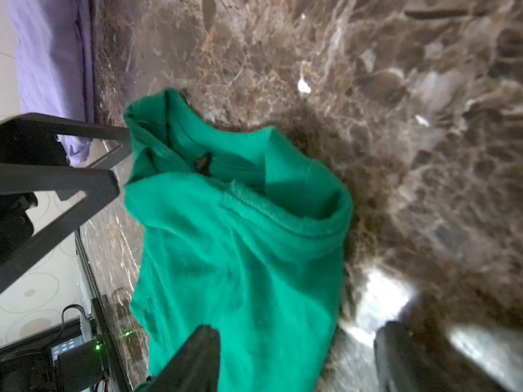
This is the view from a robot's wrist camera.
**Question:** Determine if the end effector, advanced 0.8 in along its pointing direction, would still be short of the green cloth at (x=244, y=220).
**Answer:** Yes

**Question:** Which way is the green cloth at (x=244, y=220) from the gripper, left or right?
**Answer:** Left

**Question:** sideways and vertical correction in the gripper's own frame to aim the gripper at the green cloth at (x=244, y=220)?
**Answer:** Left by 0.8 in; up by 0.8 in

